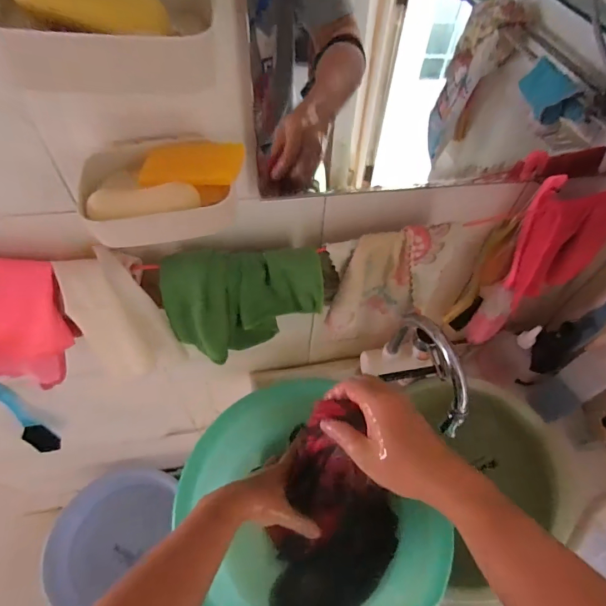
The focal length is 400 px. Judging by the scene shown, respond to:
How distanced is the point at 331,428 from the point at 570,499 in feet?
2.073

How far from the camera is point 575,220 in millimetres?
468

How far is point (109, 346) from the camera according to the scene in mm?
429

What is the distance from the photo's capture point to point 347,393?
1.220 feet

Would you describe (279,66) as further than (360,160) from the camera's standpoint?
No

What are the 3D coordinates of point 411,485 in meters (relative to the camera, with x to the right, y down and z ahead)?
(0.092, 0.154, 0.325)

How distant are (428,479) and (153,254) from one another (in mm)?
370

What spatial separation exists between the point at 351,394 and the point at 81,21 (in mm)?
326

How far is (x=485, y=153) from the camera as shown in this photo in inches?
36.76

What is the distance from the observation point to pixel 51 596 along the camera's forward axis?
864mm

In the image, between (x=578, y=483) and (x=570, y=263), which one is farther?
(x=578, y=483)

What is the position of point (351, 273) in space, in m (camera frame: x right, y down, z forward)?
(0.058, -0.034, 0.466)

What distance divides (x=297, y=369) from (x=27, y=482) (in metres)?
1.128

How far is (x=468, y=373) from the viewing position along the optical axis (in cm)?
79.9

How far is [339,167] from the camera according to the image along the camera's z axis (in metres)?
2.035

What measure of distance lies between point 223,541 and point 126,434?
63.3cm

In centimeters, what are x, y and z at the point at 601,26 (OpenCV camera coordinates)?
(35.8, -32.9, 47.9)

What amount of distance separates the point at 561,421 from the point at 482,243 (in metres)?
0.417

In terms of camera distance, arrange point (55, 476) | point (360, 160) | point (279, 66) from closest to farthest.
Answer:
1. point (279, 66)
2. point (55, 476)
3. point (360, 160)

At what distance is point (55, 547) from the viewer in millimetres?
894

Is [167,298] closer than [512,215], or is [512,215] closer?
[167,298]

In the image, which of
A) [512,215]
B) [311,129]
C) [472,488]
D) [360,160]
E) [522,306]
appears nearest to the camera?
[472,488]

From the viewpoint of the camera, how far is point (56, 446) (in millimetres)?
759
